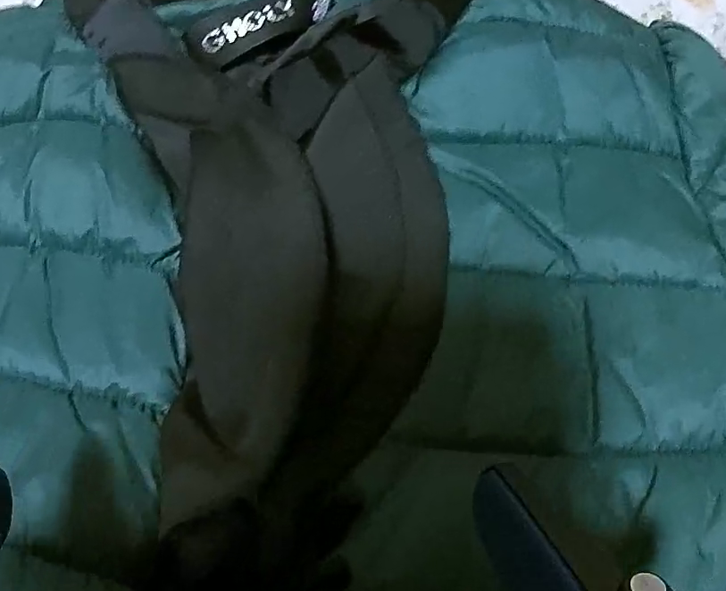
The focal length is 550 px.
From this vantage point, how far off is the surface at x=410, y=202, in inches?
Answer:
6.6
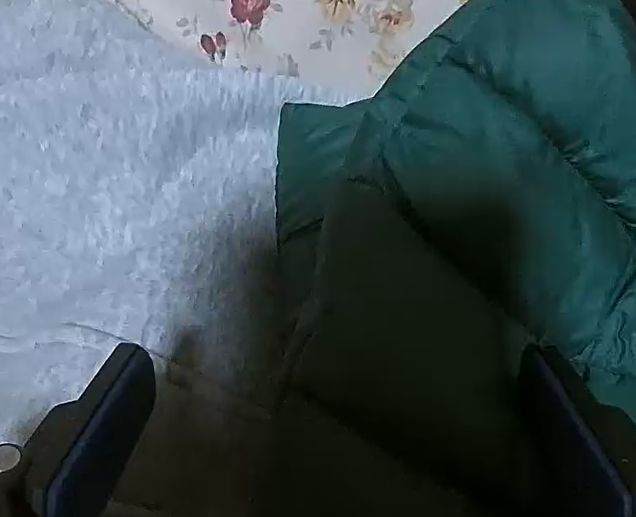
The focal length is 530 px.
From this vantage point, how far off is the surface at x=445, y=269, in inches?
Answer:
4.5
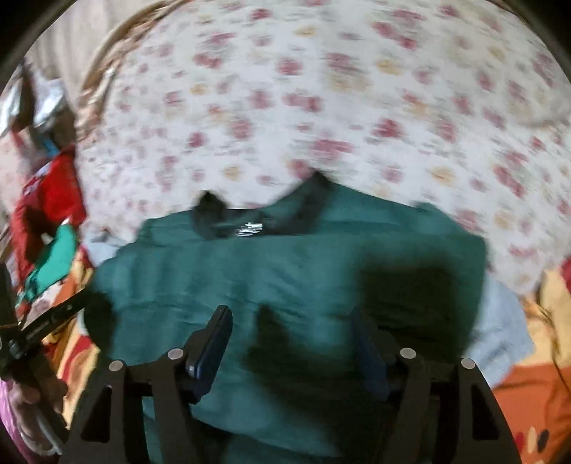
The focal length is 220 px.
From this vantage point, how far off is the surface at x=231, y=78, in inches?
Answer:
8.8
